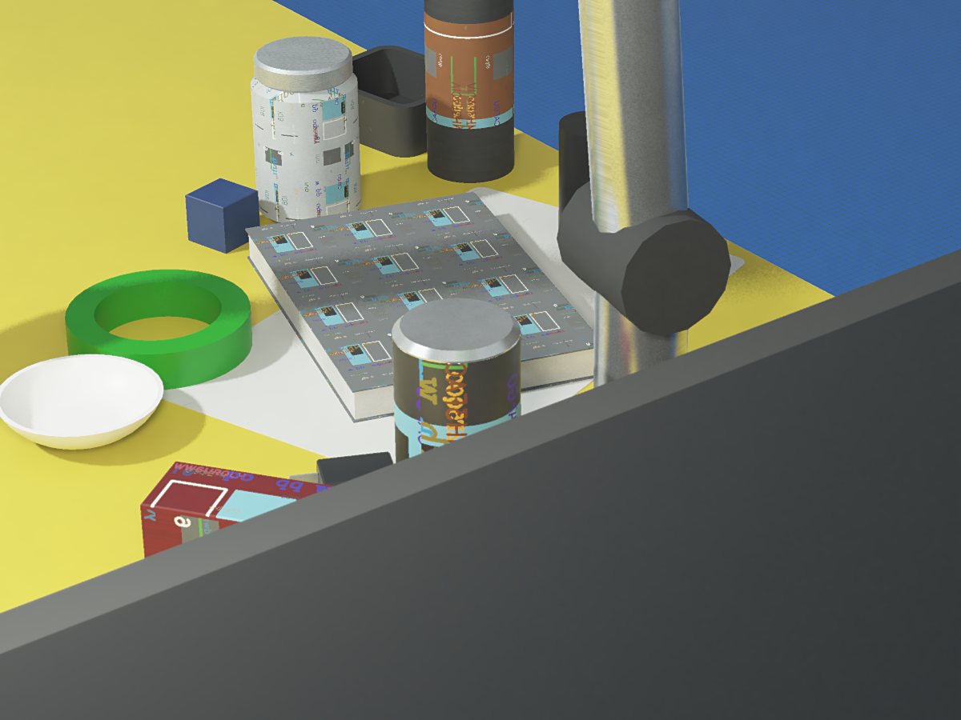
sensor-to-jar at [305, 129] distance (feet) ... 5.5
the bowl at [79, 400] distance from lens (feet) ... 5.0
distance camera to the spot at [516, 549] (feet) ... 3.0
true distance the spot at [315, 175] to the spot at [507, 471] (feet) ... 2.7
